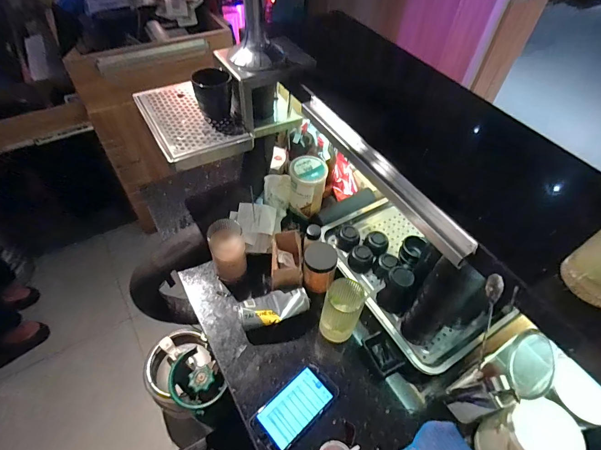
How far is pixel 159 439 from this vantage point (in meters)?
1.149

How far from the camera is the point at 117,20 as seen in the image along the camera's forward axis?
122.1 centimetres

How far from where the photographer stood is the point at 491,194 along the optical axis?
589 mm

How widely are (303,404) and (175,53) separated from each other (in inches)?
40.22

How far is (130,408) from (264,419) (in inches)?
36.34

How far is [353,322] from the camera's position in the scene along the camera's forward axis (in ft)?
2.034

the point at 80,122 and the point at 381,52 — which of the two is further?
the point at 80,122

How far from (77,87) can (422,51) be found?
6.140 ft

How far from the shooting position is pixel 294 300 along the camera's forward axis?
678 mm

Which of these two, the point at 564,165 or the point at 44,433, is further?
the point at 44,433

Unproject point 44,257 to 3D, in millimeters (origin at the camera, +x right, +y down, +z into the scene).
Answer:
(-1071, 136, 1441)

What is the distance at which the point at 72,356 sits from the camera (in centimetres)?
130.0

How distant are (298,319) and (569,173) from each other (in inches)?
21.25

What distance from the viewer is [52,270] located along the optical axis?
1.444 metres

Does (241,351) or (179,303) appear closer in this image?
(241,351)

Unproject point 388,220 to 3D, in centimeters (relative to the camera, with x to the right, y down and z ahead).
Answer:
(22.0, -1.1, 84.3)

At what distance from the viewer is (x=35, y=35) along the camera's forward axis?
139.9cm

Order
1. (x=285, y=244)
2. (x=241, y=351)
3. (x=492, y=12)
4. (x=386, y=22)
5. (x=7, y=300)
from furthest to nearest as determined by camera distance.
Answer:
(x=386, y=22), (x=492, y=12), (x=7, y=300), (x=285, y=244), (x=241, y=351)

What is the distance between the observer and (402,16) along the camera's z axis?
2159mm

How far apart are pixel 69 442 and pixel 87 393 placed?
15.1 centimetres

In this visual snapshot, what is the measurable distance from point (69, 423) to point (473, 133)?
59.66 inches

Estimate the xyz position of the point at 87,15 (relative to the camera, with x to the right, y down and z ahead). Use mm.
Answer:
(-718, -709, 1155)

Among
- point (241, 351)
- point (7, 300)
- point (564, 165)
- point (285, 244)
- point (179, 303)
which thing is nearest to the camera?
point (564, 165)
